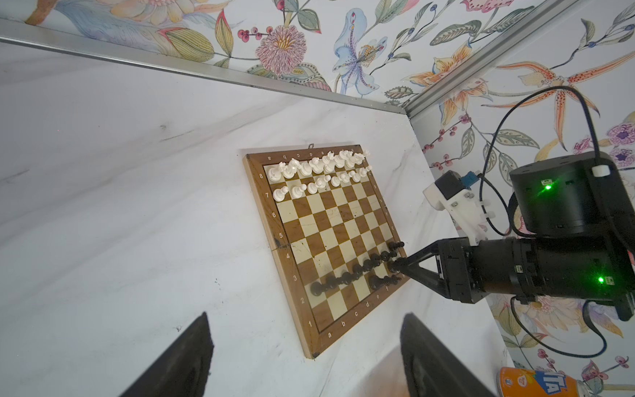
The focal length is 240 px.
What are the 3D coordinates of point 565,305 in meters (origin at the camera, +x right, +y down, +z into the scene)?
(0.527, 0.213, 0.552)

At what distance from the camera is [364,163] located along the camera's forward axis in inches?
17.90

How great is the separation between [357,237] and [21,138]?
381mm

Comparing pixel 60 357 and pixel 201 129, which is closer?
pixel 60 357

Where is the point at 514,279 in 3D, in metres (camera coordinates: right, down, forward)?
(0.205, 0.078, 0.266)

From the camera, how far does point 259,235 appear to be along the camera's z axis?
0.303m

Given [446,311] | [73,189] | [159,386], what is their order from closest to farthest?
[159,386], [73,189], [446,311]

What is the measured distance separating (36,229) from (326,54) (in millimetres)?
455

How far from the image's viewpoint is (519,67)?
560mm

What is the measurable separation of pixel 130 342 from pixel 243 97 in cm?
30.3

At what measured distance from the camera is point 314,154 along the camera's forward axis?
38.7 cm

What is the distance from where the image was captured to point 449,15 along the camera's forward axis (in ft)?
1.531

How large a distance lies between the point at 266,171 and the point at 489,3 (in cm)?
52.2

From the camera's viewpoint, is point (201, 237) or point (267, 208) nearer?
point (201, 237)

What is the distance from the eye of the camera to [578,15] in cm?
48.7

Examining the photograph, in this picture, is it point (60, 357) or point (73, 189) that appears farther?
point (73, 189)

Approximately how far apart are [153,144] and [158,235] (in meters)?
0.097

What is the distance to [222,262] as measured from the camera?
10.52 inches

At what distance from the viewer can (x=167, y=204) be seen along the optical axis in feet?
0.828

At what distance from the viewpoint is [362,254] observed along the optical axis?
37.5 cm

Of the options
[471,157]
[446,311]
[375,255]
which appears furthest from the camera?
[471,157]

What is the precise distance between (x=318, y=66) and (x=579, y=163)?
1.311 ft

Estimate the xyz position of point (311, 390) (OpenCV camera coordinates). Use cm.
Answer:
(-0.7, 20.1, 28.1)
